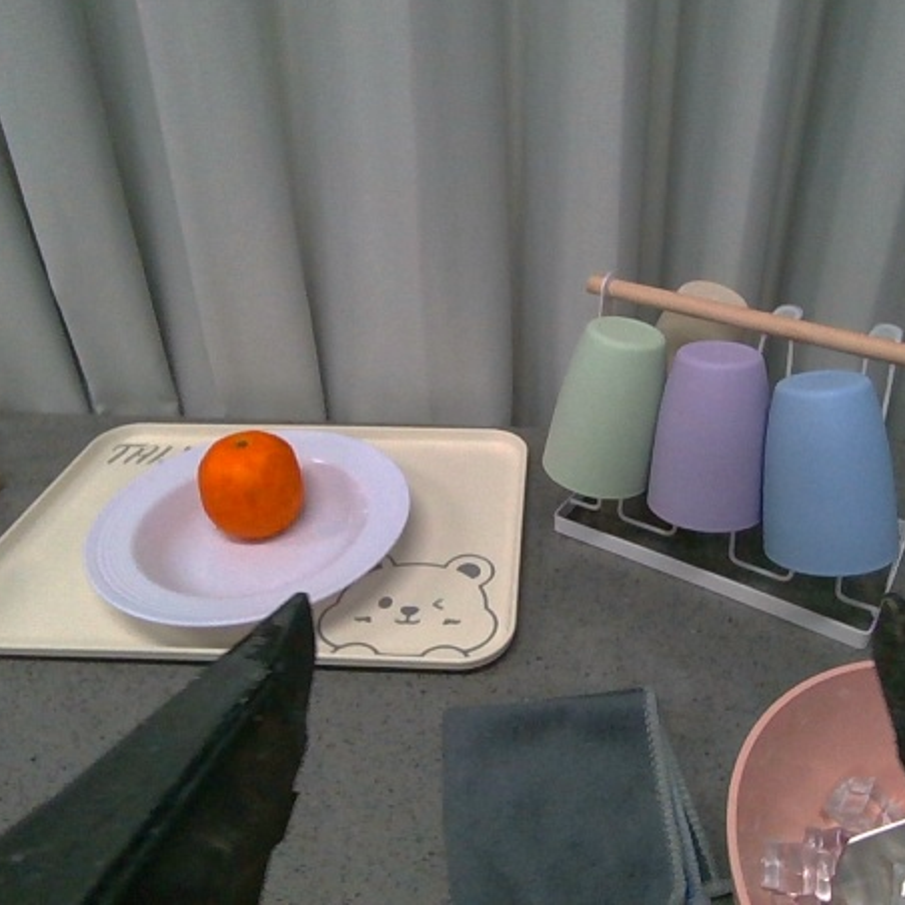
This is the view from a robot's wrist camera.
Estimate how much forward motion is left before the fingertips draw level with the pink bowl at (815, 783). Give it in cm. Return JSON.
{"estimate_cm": 15.9}
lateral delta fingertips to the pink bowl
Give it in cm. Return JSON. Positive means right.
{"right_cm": 13.0}
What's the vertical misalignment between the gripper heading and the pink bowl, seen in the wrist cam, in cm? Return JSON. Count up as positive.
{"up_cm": -25.1}
